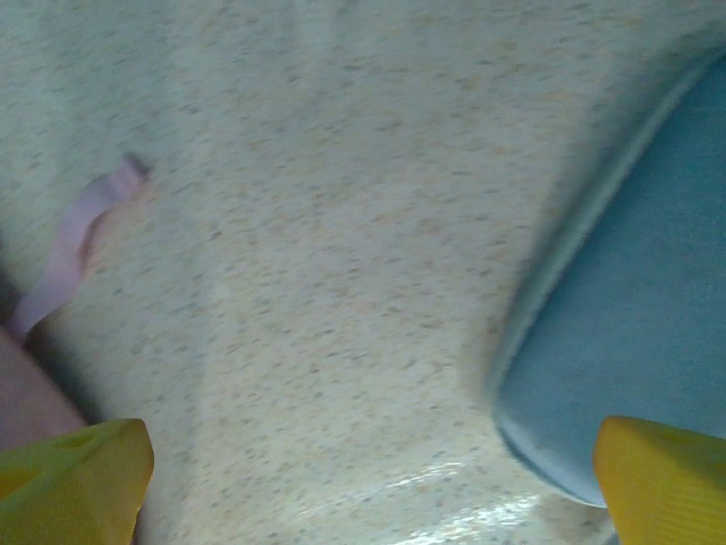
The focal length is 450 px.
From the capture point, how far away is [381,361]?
22.2 cm

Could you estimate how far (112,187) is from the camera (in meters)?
0.259

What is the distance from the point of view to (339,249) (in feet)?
0.738

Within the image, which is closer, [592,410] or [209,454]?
[592,410]

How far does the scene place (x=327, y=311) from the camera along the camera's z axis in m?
0.228

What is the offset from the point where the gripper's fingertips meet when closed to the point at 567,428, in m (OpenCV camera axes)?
(0.077, 0.024, 0.076)

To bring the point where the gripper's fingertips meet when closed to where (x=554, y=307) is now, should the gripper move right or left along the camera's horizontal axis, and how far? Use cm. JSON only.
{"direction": "right", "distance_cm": 7.3}

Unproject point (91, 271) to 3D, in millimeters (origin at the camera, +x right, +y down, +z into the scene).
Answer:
(-165, -3, 267)

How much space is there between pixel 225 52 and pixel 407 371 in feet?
0.637

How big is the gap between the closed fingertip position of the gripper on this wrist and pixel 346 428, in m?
0.142

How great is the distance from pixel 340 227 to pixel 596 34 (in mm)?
142

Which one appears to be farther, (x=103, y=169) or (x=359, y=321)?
(x=103, y=169)

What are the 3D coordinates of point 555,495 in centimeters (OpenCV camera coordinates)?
(8.8, 10.0, 20.2)

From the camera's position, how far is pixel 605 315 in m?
0.164

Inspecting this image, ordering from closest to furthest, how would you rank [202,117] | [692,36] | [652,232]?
1. [652,232]
2. [692,36]
3. [202,117]

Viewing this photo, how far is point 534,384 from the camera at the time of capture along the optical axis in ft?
0.568

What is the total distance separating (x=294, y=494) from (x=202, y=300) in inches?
4.60

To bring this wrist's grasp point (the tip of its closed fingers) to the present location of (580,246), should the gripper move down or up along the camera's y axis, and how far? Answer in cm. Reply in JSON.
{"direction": "up", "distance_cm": 4.6}

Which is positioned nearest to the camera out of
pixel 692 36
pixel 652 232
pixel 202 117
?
pixel 652 232

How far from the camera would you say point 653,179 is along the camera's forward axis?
0.161 meters

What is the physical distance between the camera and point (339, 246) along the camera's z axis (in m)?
0.225

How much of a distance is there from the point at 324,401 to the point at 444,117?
0.153 metres

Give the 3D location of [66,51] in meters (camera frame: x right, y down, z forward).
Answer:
(-0.181, -0.137, 0.266)

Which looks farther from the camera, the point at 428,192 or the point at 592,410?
the point at 428,192

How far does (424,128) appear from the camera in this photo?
212mm

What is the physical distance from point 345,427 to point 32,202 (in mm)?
240

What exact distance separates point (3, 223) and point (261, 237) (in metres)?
0.185
